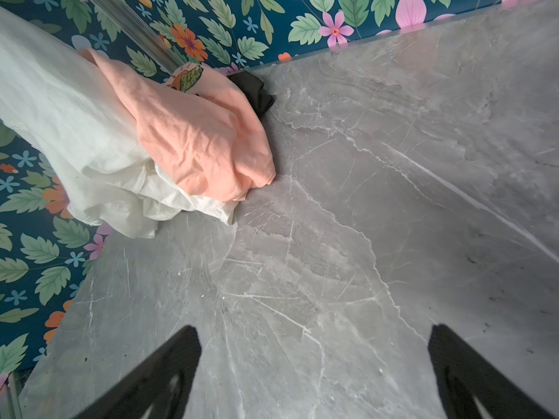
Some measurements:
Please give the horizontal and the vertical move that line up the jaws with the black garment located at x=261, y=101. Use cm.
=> left by 8 / up by 5
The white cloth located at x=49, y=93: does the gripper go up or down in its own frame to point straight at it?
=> up
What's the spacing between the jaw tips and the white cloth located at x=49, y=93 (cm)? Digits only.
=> 37
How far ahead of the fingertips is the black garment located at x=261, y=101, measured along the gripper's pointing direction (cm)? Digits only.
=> 38
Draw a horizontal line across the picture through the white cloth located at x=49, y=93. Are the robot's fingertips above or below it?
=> below
